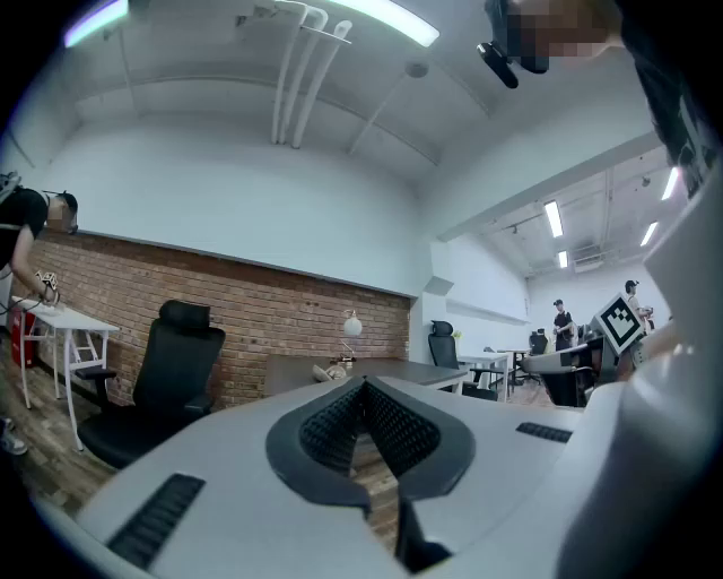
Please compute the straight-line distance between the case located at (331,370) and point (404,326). 1.24 meters
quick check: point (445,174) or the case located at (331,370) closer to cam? The case located at (331,370)
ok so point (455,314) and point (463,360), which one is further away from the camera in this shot Point (455,314)
